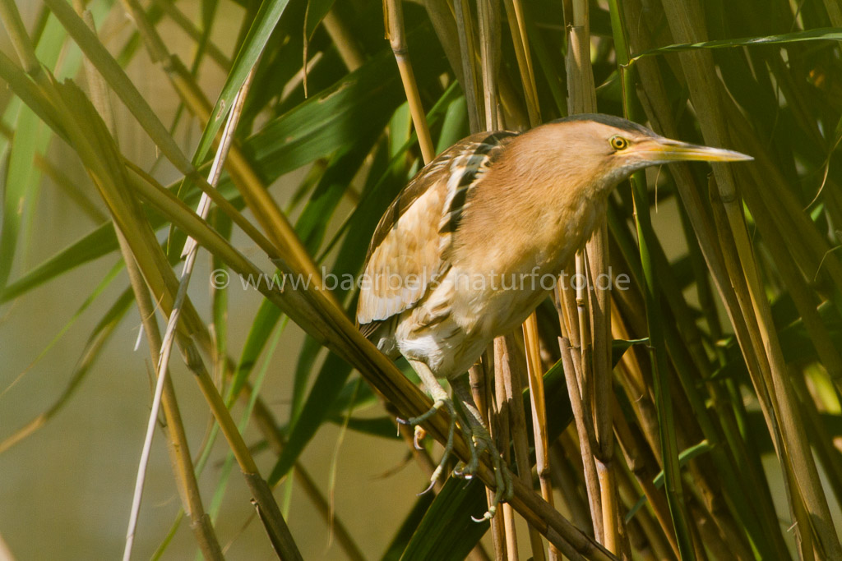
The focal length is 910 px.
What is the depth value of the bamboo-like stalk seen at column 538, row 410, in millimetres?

Approx. 419 millimetres

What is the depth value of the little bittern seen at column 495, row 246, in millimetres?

Approx. 425 millimetres

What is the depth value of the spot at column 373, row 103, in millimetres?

Approx. 473 millimetres

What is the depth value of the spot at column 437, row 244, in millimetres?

Approx. 449 millimetres

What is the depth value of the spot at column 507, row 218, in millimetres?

Approx. 423 millimetres

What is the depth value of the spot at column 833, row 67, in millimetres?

Approx. 464 millimetres

